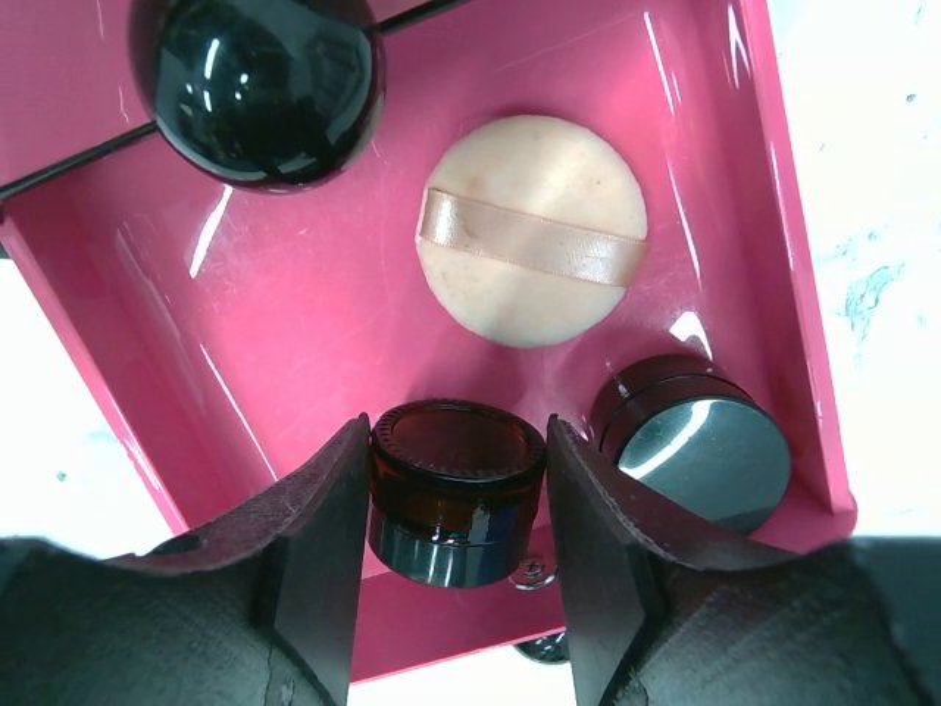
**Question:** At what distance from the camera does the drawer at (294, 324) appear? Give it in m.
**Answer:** It's 0.167 m away.

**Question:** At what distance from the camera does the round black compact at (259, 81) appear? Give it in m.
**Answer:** It's 0.065 m away.

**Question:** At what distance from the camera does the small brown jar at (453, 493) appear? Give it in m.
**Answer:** It's 0.125 m away.

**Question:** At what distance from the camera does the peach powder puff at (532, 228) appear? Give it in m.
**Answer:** It's 0.145 m away.

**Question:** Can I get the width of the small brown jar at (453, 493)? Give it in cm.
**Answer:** Looks like 4.0 cm.

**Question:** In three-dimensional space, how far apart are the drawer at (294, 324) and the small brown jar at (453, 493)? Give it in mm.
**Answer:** Approximately 74 mm.

